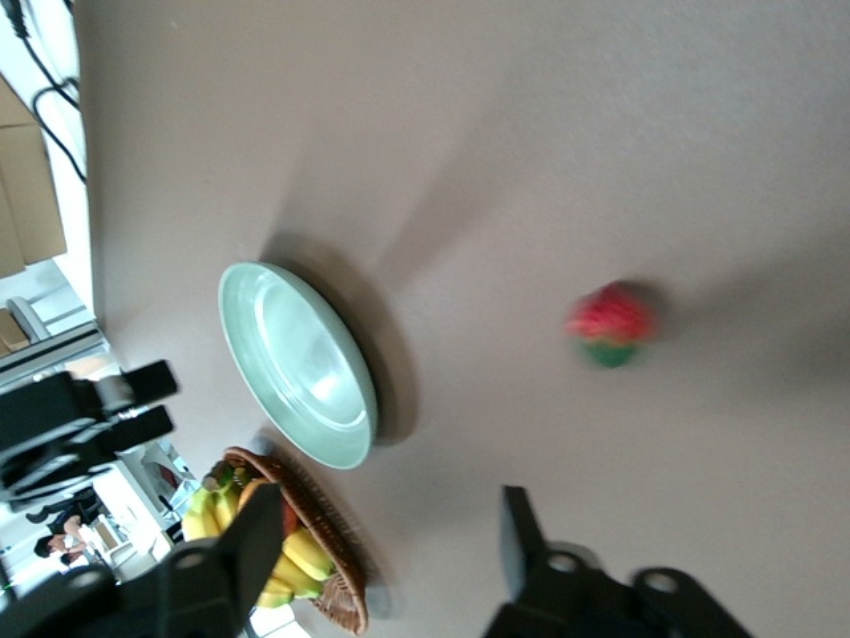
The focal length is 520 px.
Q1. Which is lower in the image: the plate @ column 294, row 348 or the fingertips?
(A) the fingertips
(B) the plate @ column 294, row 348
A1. A

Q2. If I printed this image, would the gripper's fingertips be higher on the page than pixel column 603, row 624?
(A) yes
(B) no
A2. A

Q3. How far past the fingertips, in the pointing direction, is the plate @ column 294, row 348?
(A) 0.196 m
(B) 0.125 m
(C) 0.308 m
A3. C

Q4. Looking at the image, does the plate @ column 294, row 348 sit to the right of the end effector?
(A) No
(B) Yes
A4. A

